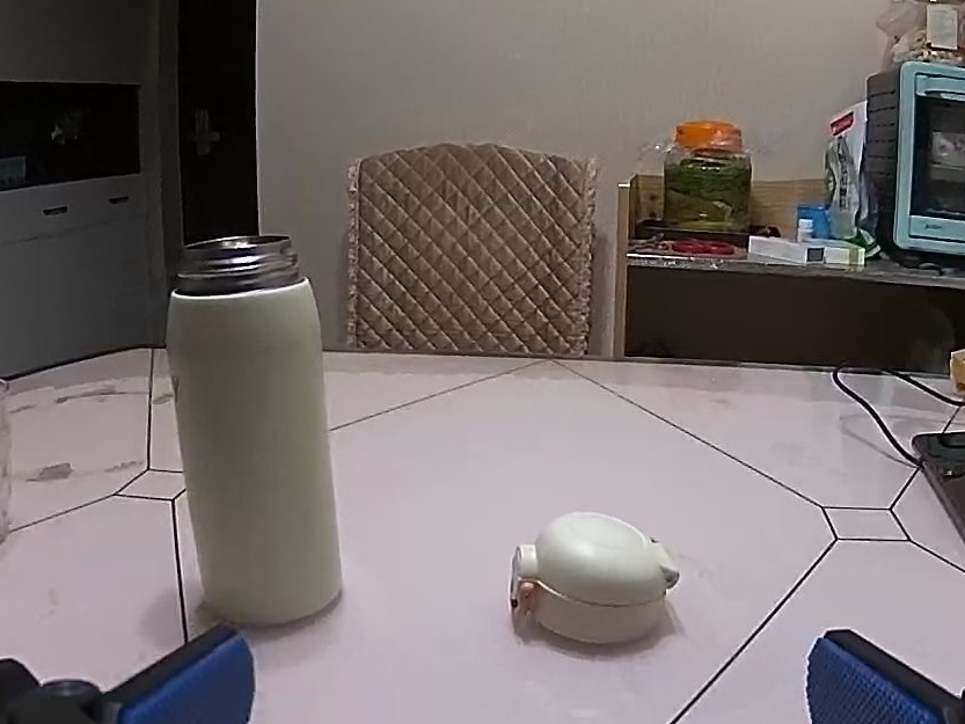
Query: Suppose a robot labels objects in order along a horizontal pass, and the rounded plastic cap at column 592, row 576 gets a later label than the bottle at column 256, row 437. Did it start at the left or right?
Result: Left
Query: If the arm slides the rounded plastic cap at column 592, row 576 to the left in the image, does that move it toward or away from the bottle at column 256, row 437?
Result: Toward
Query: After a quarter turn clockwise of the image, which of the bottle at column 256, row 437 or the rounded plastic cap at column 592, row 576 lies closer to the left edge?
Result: The rounded plastic cap
